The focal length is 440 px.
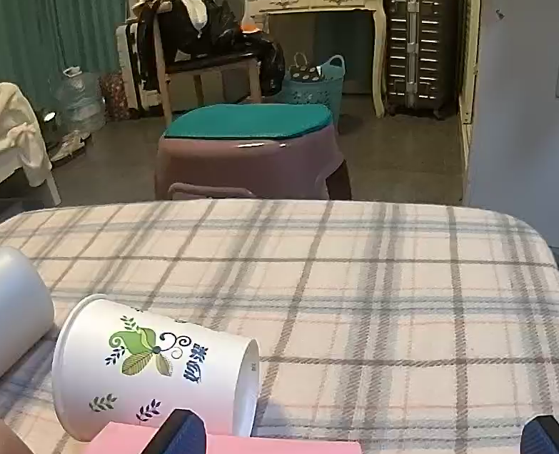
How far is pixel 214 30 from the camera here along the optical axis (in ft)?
5.572

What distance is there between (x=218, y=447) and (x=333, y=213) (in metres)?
0.247

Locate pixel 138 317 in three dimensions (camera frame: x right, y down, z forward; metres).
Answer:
(-0.063, 0.037, 0.184)

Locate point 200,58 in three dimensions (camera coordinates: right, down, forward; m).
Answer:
(-0.354, -0.719, 1.767)

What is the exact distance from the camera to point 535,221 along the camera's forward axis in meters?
1.077

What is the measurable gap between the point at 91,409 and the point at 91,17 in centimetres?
366.2

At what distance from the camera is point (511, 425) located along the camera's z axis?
0.558 feet

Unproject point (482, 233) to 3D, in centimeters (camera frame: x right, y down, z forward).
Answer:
(15.3, 0.2, 31.1)

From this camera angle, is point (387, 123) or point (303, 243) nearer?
point (303, 243)

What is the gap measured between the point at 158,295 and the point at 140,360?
0.136 m

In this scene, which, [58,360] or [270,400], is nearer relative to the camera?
[58,360]

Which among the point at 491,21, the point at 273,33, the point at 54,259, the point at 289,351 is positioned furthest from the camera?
the point at 273,33

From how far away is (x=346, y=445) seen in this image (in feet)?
0.440

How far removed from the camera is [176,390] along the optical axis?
0.525 ft

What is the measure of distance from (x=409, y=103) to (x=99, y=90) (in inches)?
79.56

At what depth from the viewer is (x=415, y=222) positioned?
332mm

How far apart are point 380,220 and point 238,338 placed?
0.195 metres

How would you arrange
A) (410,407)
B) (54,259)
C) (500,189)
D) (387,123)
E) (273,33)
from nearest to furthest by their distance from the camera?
(410,407), (54,259), (500,189), (387,123), (273,33)

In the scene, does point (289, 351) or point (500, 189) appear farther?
point (500, 189)

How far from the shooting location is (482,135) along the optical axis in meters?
1.010

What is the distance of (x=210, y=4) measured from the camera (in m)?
1.759

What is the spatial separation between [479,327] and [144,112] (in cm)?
287.5

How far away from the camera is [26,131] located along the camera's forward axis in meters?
1.529
